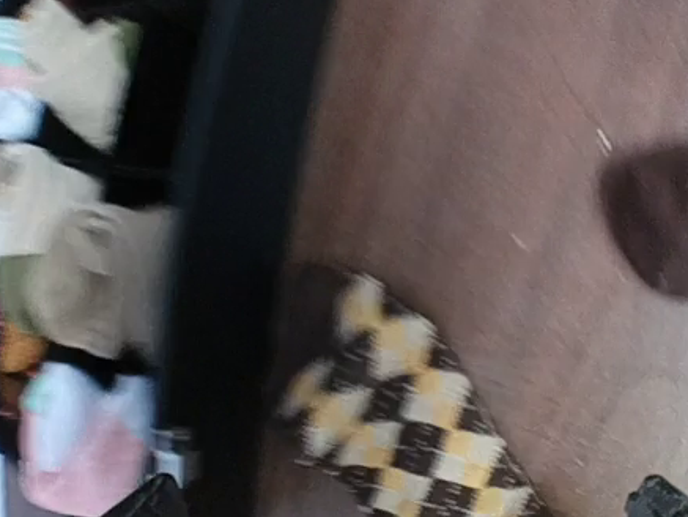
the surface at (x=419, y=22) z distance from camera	22.8 centimetres.
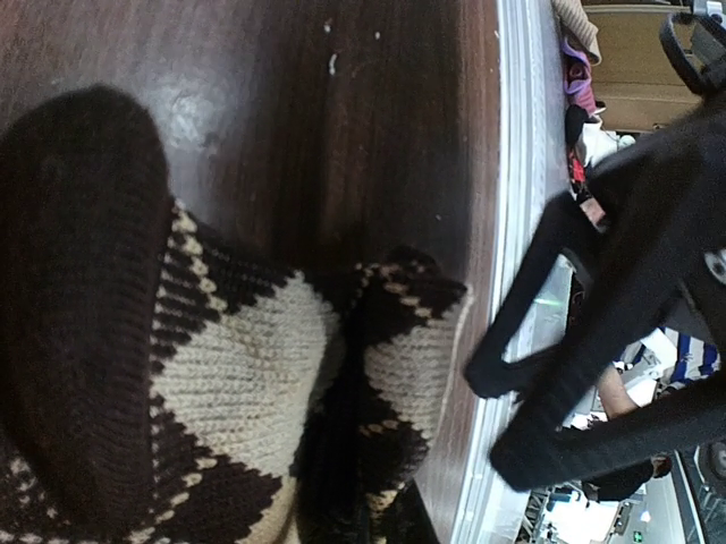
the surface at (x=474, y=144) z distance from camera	15.5 centimetres.
